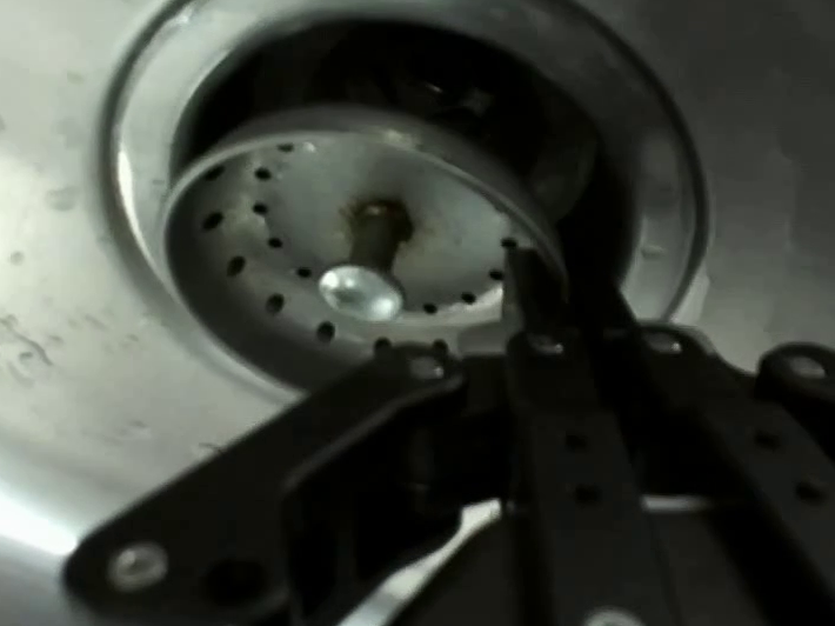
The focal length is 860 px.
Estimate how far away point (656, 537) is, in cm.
8.1
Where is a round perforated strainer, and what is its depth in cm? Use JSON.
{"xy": [342, 217], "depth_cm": 16.8}
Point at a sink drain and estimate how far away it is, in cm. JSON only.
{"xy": [389, 119], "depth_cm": 15.0}
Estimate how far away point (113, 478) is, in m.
0.21
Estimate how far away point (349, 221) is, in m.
0.17
